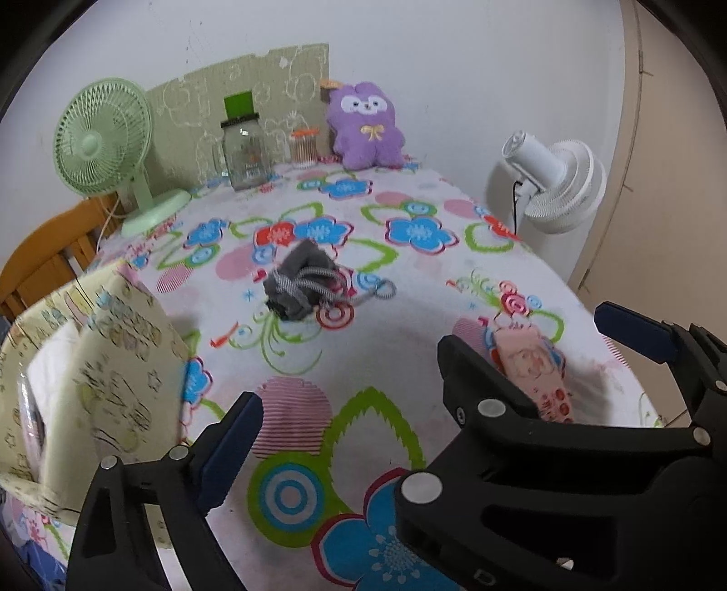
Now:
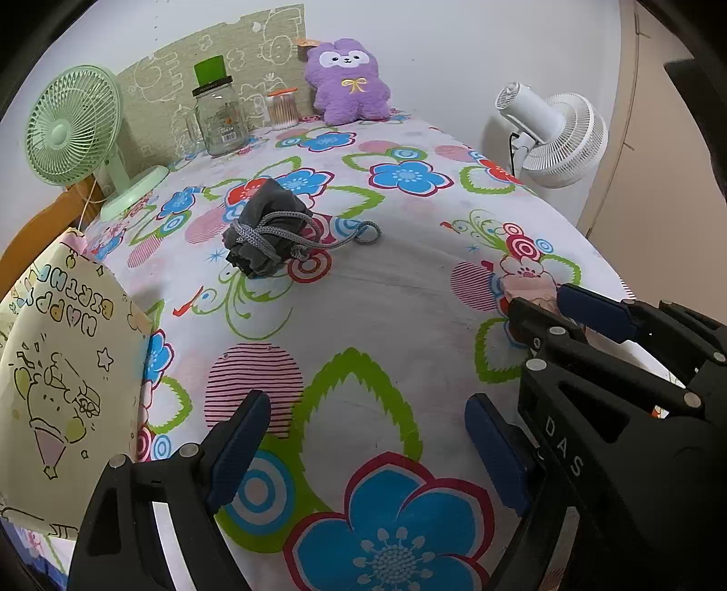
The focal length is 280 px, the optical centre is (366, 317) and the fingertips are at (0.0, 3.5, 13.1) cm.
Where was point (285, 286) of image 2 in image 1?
[315, 330]
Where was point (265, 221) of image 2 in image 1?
[301, 274]
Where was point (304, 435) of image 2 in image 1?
[333, 453]
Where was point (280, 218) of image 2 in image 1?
[314, 273]
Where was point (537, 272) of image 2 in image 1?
[525, 326]
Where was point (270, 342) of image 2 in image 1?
[302, 377]
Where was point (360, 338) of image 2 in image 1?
[378, 379]
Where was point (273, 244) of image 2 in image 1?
[307, 295]
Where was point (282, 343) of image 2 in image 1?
[314, 380]
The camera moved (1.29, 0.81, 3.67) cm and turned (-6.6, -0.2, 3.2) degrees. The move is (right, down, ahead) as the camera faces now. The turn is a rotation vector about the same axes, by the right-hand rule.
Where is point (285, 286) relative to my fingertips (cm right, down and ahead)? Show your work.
In image 1: (315, 330)
Lens distortion: small
Without the rotation = (315, 330) rotated by (6.6, 0.2, -3.2) degrees = (316, 301)
Disparity in x = 316 - 285 = 31 px
Pixels from centre = 316 - 366 = -50 px
Depth = (focal length * move right - pixels from centre * move ahead) / disparity = (280 * 1.29 - (-50) * 3.67) / 31 = (361.2 - (-183.5)) / 31 = 544.7 / 31 = 17.6 cm
Right of the camera ~ -5.3 cm
Down from the camera ~ -2.1 cm
Offset = (right, down, depth) - fingertips = (-5.3, -2.1, 17.6) - (0.0, 3.5, 13.1) = (-5.3, -5.6, 4.5) cm
Between the fingers? no
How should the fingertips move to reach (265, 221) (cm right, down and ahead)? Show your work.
In image 1: (301, 274)
Lens distortion: too large to triangulate
Estimated depth ~ 15.1 cm
Right of the camera ~ -6.0 cm
Down from the camera ~ -5.7 cm
Offset = (right, down, depth) - fingertips = (-6.0, -5.7, 15.1) - (0.0, 3.5, 13.1) = (-6.0, -9.2, 2.0) cm
Between the fingers? no
